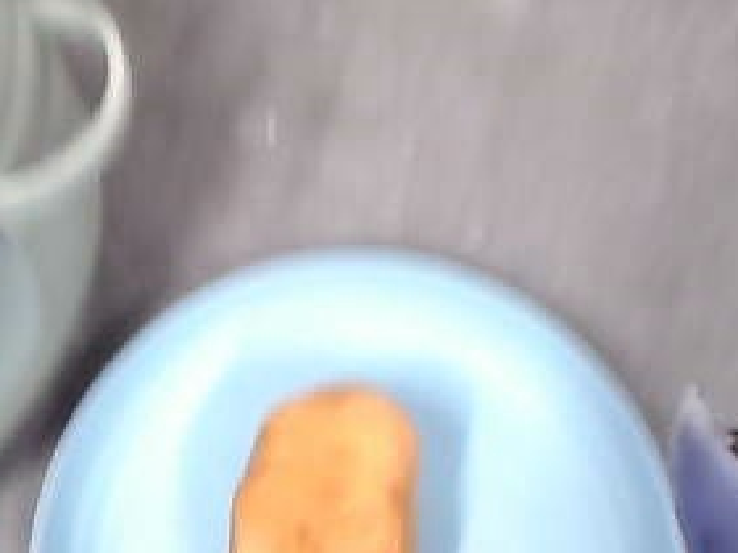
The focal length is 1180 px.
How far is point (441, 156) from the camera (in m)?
0.45
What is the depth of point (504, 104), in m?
0.46
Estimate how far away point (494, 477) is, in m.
0.39
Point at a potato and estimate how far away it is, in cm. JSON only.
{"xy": [322, 506], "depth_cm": 33.9}
